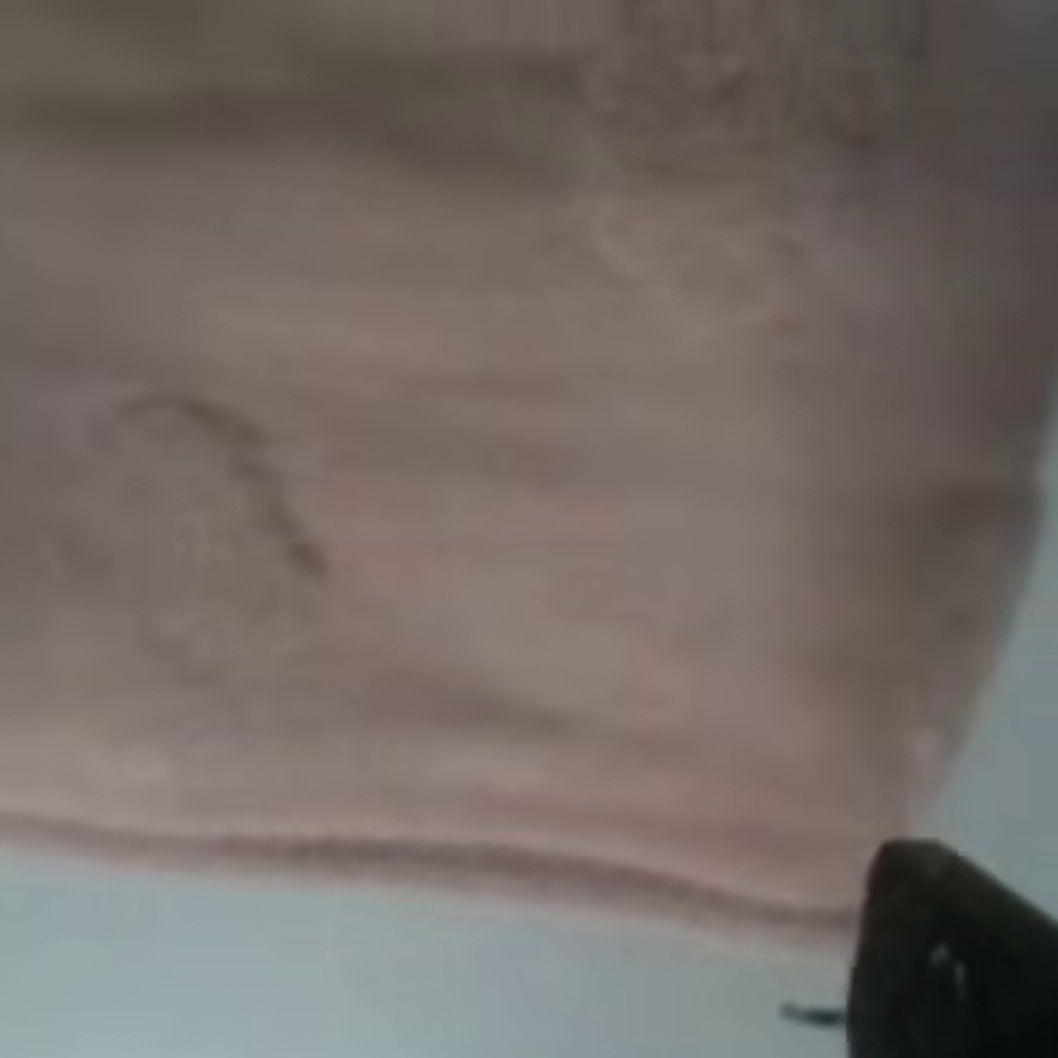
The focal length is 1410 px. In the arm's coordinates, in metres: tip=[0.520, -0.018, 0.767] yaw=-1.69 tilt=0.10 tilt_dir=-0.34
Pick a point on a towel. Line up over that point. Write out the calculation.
Towel: pixel (447, 442)
Where the gripper would land: (358, 728)
Error right in the image: about 0.009 m
Error up in the image: about 0.033 m
Image right, in the arm's axes = (cos(yaw), sin(yaw)) = (cos(-1.69), sin(-1.69)) = (-0.119, -0.993)
Image up, in the arm's axes = (-sin(yaw), cos(yaw)) = (0.993, -0.119)
Move = error right * image right + error up * image up = 0.009 * (-0.119, -0.993) + 0.033 * (0.993, -0.119) = (0.032, -0.013) m
Goal = tip + move = (0.520, -0.018) + (0.032, -0.013) = (0.552, -0.031) m
Distance to move = sqrt(0.032^2 + (-0.013)^2) = 0.035 m
Lined up before moving (within 0.02 m)? 0.035 >= 0.02, so no
